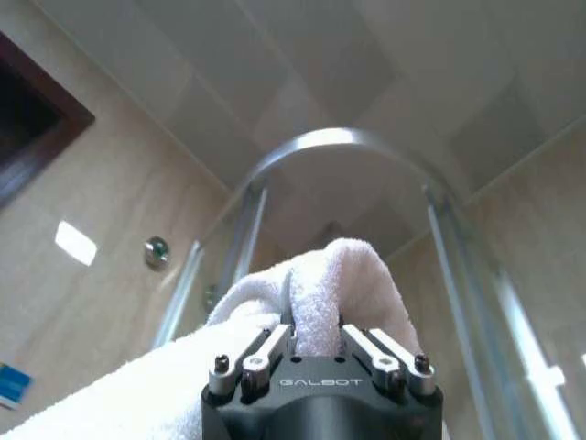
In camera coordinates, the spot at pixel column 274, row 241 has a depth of 1819 mm.
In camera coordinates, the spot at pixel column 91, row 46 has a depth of 1345 mm.
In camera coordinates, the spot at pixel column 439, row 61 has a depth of 1250 mm.
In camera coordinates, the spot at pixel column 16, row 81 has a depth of 1146 mm.
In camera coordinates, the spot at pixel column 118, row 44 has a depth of 1339 mm.
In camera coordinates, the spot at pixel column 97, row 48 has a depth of 1347 mm.
